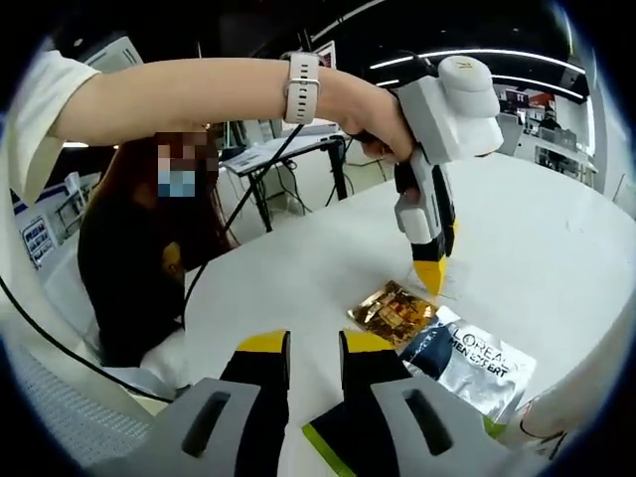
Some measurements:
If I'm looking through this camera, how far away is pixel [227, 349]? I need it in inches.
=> 7.0 inches
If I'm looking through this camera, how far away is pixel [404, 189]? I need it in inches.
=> 6.0 inches
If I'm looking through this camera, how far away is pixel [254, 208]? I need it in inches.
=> 62.0 inches
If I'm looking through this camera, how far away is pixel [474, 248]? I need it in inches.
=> 8.5 inches
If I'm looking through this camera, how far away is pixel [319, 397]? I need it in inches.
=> 5.0 inches
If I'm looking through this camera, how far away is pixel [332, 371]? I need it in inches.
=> 5.7 inches
